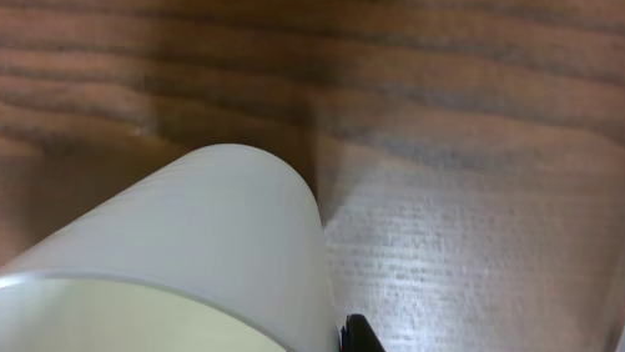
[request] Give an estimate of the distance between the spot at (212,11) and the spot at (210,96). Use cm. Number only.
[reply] 2.6
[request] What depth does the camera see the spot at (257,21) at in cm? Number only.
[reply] 12.4
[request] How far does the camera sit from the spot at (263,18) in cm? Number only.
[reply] 12.3
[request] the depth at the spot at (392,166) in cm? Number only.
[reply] 13.7
